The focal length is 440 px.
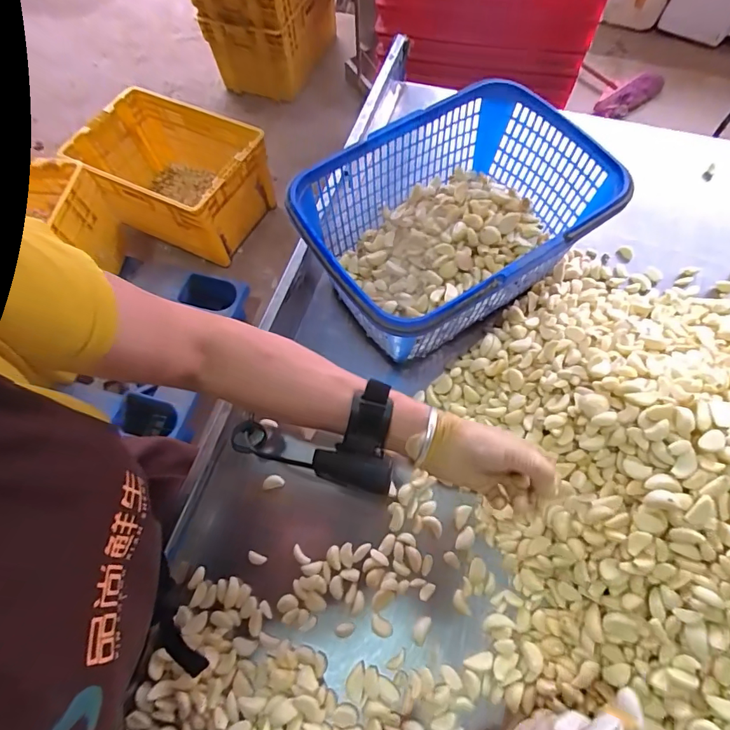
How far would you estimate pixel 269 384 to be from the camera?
36.9 cm

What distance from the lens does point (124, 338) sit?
30.8 cm

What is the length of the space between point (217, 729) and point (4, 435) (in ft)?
1.185

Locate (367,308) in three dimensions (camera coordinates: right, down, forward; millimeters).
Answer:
(2, -54, 415)

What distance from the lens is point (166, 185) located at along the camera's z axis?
1855 mm

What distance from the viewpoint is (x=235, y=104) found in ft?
7.180

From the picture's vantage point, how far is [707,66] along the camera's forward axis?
6.808 ft

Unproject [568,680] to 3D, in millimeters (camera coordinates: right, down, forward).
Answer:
(192, 298, 416)

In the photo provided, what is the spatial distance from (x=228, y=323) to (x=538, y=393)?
0.344m

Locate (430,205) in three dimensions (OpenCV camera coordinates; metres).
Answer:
(0.088, -0.214, 0.592)

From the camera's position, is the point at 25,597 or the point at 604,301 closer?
the point at 25,597

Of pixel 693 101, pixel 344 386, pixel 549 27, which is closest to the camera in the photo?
pixel 344 386

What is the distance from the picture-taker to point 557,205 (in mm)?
566

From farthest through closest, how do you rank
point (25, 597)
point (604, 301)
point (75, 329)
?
point (604, 301) > point (75, 329) > point (25, 597)

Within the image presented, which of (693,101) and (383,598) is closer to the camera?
(383,598)

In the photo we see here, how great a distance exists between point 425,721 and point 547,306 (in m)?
0.471

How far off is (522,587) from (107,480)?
0.401 meters

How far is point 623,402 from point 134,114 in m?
1.991

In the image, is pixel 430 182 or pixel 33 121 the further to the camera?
pixel 33 121

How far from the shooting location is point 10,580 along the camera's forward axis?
0.200 meters

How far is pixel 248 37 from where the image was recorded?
1.848 meters

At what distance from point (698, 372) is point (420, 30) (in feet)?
4.543

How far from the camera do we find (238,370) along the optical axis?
36.6cm
